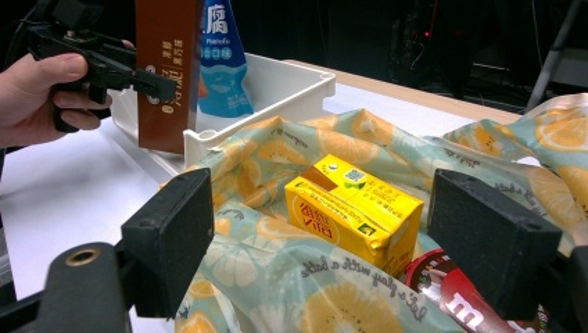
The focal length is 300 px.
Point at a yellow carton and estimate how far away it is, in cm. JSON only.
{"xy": [348, 207], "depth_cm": 15.0}
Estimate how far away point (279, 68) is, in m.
0.434
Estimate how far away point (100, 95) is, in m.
0.313
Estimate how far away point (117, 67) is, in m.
0.292
